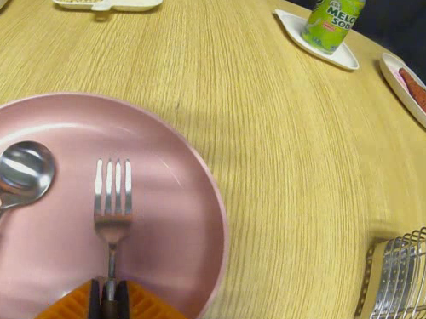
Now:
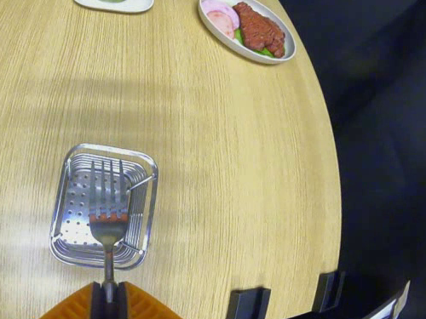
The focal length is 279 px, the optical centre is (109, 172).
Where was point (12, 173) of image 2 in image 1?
[318, 256]
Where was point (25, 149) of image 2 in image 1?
[327, 222]
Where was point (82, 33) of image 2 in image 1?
[323, 82]
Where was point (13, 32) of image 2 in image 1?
[254, 62]
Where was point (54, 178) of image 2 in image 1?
[355, 258]
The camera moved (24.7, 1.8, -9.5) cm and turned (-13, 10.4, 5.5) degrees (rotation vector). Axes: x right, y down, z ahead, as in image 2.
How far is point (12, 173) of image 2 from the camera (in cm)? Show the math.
In image 1: (318, 256)
Lens distortion: too large to triangulate
Estimated depth ≈ 30.1 cm
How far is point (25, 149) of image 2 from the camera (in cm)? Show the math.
In image 1: (327, 222)
Lens distortion: too large to triangulate
Estimated depth ≈ 30.9 cm
